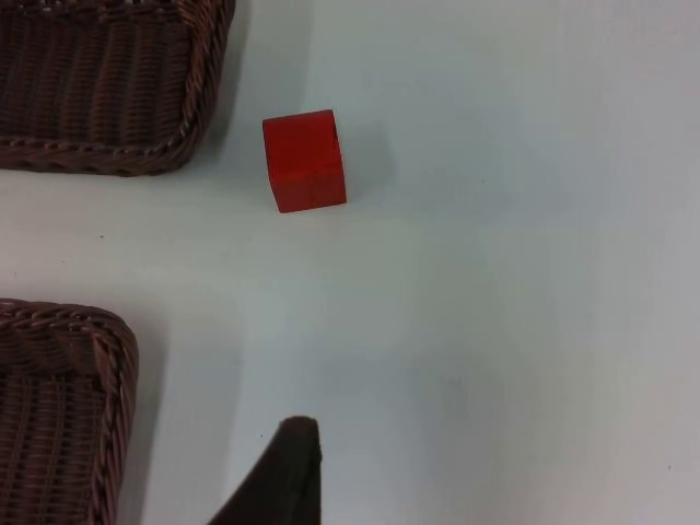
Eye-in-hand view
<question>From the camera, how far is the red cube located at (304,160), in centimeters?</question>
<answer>Its depth is about 43.9 centimeters.</answer>
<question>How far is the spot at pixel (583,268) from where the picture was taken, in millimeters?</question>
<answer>I'd estimate 454 millimeters.</answer>
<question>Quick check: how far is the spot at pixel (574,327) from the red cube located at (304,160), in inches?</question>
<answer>I get 8.2 inches.</answer>
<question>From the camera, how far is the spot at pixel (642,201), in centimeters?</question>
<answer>Looks like 46.9 centimeters.</answer>
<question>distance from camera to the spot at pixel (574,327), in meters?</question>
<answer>Looks like 0.439 meters.</answer>
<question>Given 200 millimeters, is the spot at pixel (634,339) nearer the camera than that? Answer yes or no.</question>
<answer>no</answer>
